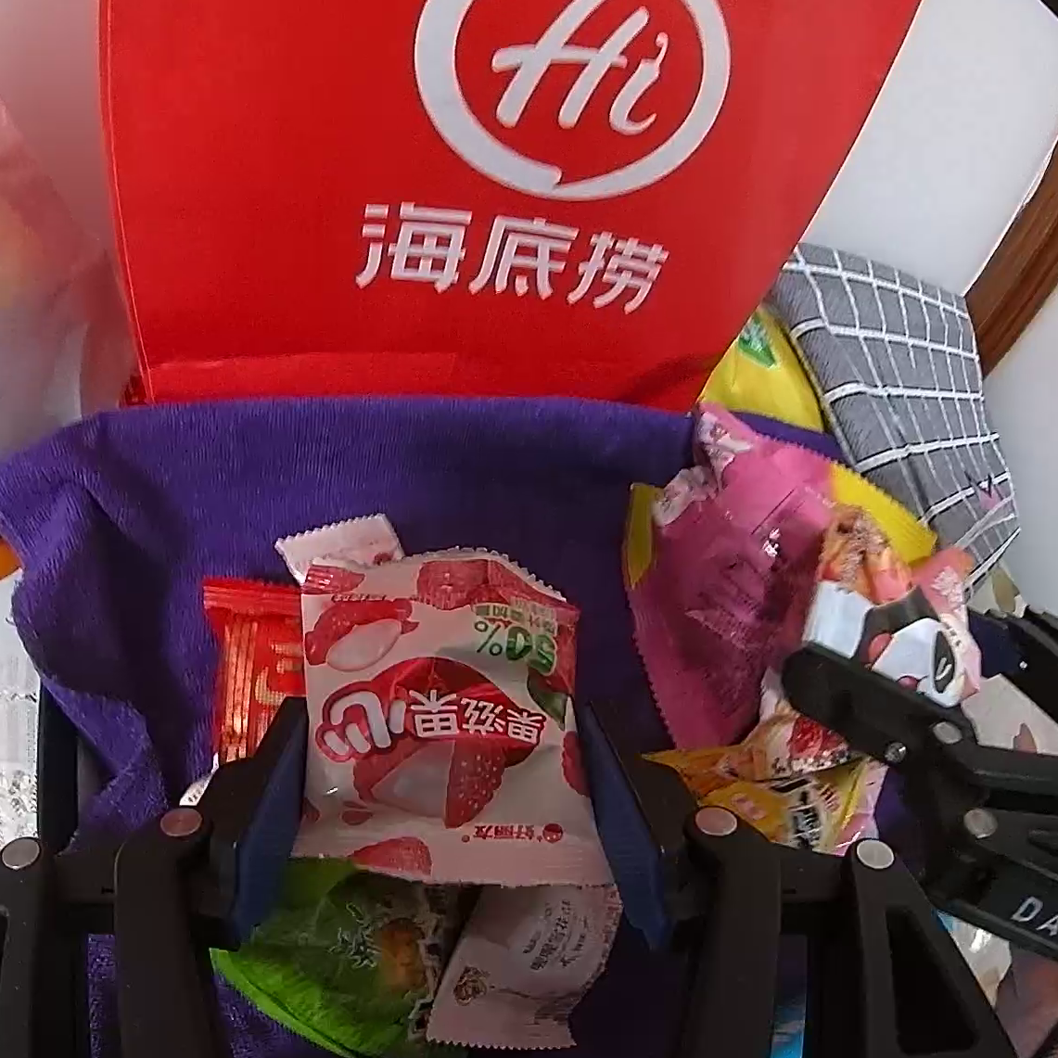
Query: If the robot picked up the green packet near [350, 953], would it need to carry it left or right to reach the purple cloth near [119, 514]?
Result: Left
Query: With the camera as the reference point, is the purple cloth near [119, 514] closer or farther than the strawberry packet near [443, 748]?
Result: Farther
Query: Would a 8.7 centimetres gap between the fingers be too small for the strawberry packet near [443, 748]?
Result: No
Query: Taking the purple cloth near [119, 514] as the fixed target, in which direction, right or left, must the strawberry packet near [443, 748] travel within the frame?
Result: Left
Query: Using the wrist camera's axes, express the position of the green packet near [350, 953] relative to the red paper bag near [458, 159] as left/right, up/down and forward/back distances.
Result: Left 2.2 centimetres / down 17.9 centimetres / back 2.4 centimetres
